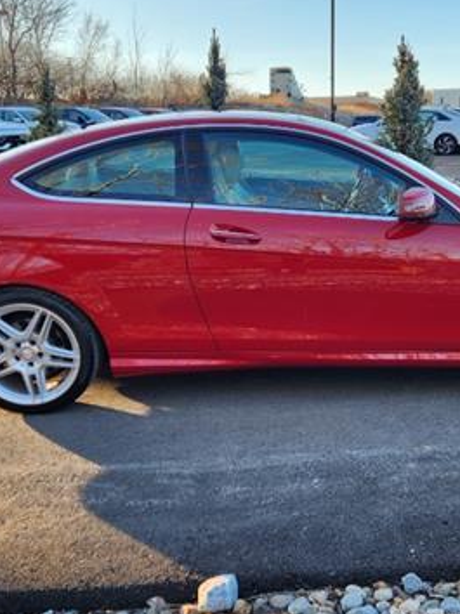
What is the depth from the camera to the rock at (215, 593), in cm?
247.7
